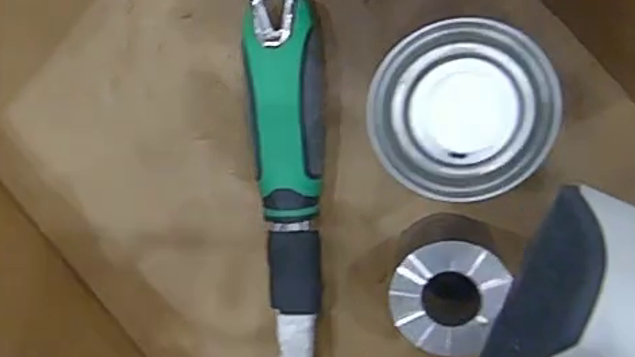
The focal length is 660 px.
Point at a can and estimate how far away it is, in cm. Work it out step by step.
Position in the image: (464, 105)
Opposite edges: (367, 110), (561, 110)
Span in pixels = 561 - 367 = 194 px
Physical span ≈ 4.5 cm
Depth = focal length * physical span / span in pixels = 660 * 4.5 / 194 = 15.3 cm
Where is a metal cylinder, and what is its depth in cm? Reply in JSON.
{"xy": [453, 278], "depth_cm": 20.8}
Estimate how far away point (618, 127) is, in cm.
22.7
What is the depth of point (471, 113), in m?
0.147
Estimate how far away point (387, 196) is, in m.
0.253
